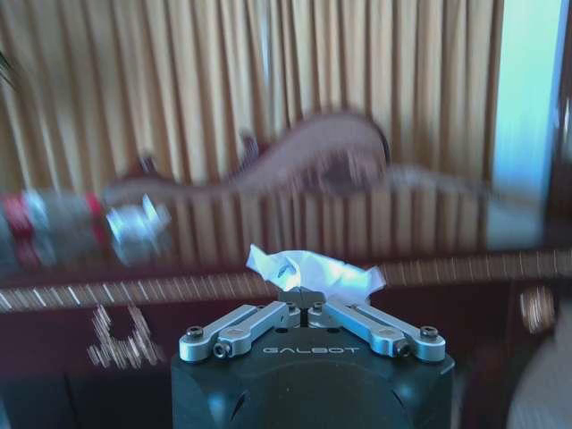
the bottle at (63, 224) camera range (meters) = 0.61
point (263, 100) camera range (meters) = 2.41
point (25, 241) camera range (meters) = 0.53
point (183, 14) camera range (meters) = 2.27
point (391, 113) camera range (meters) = 2.48
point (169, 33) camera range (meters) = 2.30
